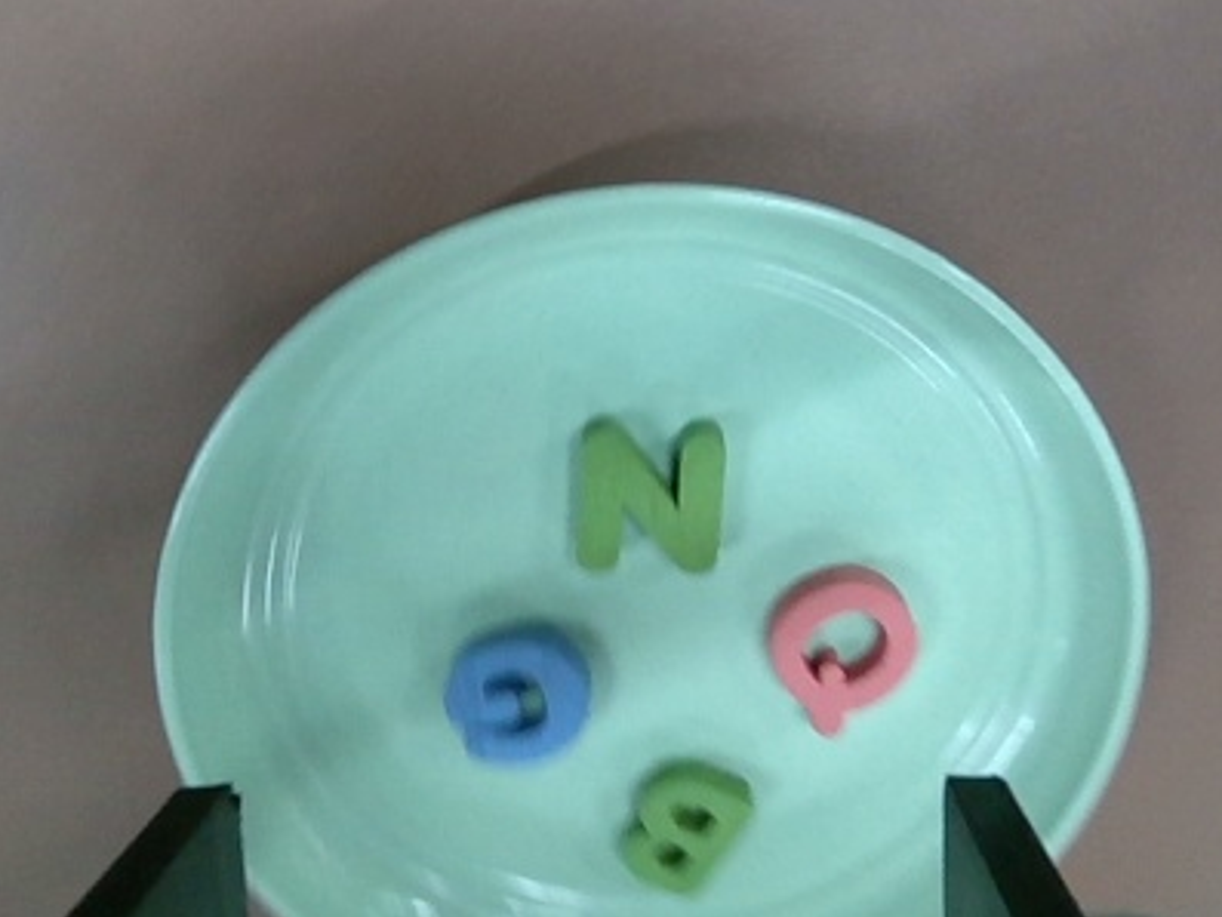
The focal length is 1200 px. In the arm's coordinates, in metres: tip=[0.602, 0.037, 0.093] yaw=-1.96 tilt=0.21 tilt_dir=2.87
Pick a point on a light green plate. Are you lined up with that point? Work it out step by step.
Light green plate: at (373, 509)
Spot straight below the gripper: (603, 520)
Offset right in the picture ≈ -0.048 m
Offset up in the picture ≈ 0.003 m
Picture right, in the arm's axes = (cos(yaw), sin(yaw)) = (cos(-1.96), sin(-1.96)) = (-0.379, -0.925)
Picture up, in the arm's axes = (-sin(yaw), cos(yaw)) = (0.925, -0.379)
Move = offset right * picture right + offset up * picture up = -0.048 * (-0.379, -0.925) + 0.003 * (0.925, -0.379) = (0.021, 0.043) m
Goal = tip + move = (0.602, 0.037) + (0.021, 0.043) = (0.623, 0.080) m
Distance to move = sqrt(0.021^2 + 0.043^2) = 0.048 m
Lined up (within 0.02 m)? 0.048 >= 0.02, so no
